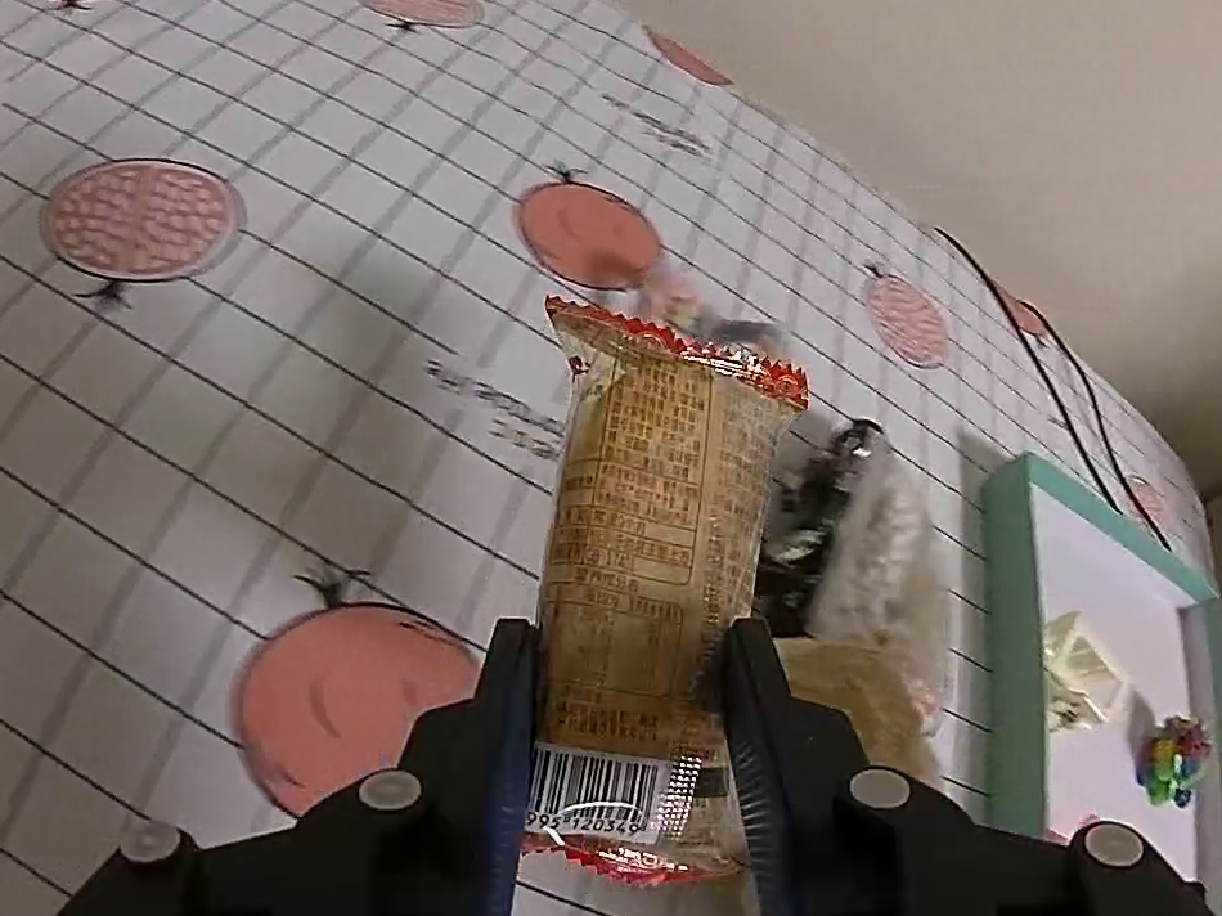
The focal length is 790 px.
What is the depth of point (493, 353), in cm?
27.2
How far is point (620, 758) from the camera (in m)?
0.107
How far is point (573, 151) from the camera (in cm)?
35.2
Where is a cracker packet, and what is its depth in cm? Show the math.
Location: (679, 423)
Opposite edges: (542, 588), (751, 597)
Span in pixels = sqrt((751 - 542)^2 + (597 - 588)^2) = 209 px
Real span ≈ 3.3 cm
Distance = focal length * real span / span in pixels = 790 * 3.3 / 209 = 12.5 cm
